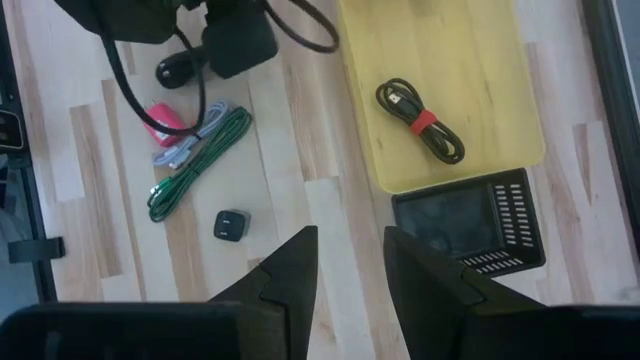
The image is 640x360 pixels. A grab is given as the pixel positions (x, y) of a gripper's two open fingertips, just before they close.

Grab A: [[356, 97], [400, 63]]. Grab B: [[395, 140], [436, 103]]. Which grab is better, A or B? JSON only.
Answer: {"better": "B", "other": "slips"}

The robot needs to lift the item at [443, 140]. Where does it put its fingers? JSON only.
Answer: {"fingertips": [[398, 143], [437, 105]]}

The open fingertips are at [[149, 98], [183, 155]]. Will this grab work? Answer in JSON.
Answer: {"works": false, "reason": "slips"}

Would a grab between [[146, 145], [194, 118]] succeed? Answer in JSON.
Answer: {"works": true}

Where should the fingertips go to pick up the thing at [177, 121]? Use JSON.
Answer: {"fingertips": [[133, 132], [192, 109]]}

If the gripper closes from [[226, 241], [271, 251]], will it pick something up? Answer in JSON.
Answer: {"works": false, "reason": "finger_hits_object"}

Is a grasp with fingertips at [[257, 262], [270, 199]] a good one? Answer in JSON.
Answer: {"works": false, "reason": "misses"}

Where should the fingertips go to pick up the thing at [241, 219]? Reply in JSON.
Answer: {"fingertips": [[212, 218], [257, 228]]}

